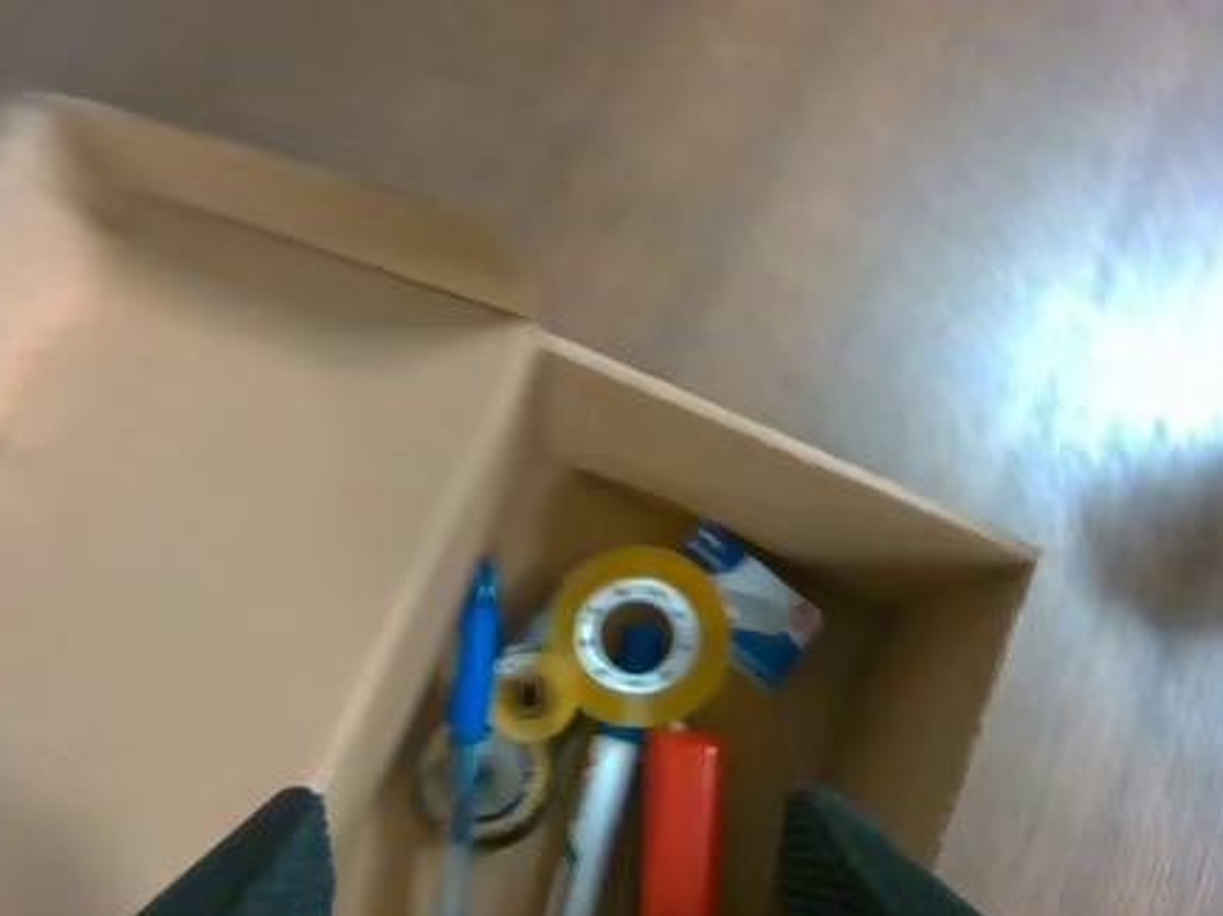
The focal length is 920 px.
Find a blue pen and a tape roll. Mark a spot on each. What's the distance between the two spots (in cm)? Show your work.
Blue pen: pixel (480, 632), depth: about 28.1 cm
Tape roll: pixel (635, 587), depth: about 28.1 cm
Gap across the image: about 4.9 cm
Depth gap = 28.1 - 28.1 = 0.0 cm
Distance = sqrt(gap across the image^2 + depth gap^2) = sqrt(4.9^2 + 0.0^2) = 4.9 cm
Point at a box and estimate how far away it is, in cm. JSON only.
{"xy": [198, 407], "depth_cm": 23.5}
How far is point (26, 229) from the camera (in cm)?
23.3
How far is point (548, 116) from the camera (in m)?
0.347
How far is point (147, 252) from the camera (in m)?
0.251
